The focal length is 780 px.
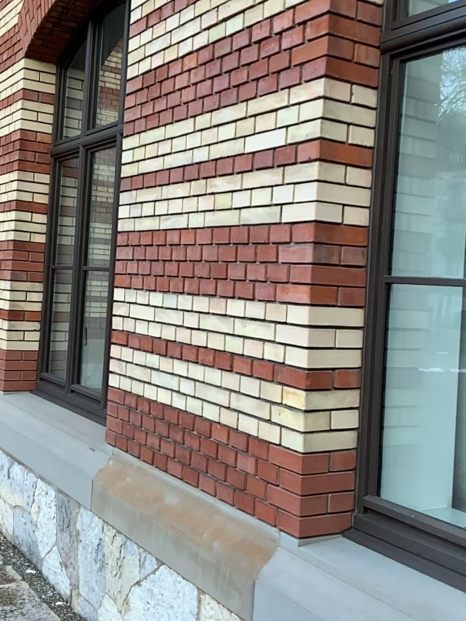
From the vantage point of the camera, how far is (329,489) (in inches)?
106

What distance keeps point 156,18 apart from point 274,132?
3.96ft

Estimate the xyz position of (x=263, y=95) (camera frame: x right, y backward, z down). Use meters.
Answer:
(0.11, -2.88, -0.80)

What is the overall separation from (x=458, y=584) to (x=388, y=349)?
0.91 metres

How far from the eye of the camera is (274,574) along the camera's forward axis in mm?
2602

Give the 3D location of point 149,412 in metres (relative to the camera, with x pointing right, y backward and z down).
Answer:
(-0.38, -3.59, 0.46)

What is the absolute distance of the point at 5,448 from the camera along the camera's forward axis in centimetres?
478

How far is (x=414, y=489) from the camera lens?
3.06m

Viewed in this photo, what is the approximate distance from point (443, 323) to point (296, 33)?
4.00 feet

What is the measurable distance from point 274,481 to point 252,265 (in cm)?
79

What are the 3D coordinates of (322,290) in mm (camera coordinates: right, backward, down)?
(304, -2691, -69)

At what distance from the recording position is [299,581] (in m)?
2.52

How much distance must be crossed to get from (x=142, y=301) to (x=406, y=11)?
5.56ft

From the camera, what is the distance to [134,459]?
372 centimetres

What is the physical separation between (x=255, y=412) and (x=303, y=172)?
0.88m

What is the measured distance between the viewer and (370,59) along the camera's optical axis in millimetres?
2677

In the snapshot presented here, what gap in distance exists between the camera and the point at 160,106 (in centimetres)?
355

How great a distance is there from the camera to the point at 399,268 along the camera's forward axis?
2938 mm
